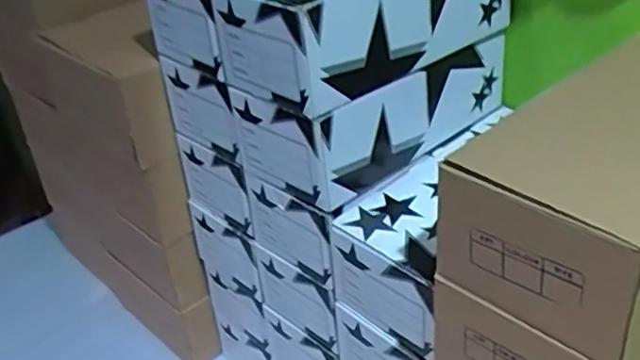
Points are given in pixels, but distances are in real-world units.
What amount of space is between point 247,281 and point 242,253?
3.8cm

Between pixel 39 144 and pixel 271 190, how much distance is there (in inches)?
21.13

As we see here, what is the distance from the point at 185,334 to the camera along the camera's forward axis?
0.891 metres

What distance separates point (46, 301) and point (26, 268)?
105 millimetres

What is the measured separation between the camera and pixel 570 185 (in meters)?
0.414

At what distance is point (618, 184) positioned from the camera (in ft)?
1.349

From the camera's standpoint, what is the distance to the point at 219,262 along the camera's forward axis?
2.664 feet

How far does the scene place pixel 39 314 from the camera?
1036 mm

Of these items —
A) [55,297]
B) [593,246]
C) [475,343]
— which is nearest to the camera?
[593,246]

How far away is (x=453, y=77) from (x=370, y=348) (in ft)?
0.898

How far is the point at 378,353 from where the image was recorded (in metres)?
0.620

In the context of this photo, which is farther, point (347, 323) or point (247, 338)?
point (247, 338)

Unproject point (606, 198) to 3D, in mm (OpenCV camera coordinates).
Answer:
(176, 11, 401)

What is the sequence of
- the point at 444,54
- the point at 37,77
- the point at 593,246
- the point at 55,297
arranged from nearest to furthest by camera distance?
the point at 593,246
the point at 444,54
the point at 37,77
the point at 55,297

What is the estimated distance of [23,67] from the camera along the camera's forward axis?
2.698 feet

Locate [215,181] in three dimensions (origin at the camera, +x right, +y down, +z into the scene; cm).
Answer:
(-11.5, 0.2, 71.9)

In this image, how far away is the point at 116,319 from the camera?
39.78 inches

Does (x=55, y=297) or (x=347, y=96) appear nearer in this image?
(x=347, y=96)

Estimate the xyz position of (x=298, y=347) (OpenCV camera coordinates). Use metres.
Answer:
(-0.024, 0.190, 0.742)

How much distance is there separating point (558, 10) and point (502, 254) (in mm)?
305

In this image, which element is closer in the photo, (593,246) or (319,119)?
(593,246)

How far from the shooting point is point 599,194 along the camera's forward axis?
404mm

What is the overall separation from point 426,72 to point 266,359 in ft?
1.437
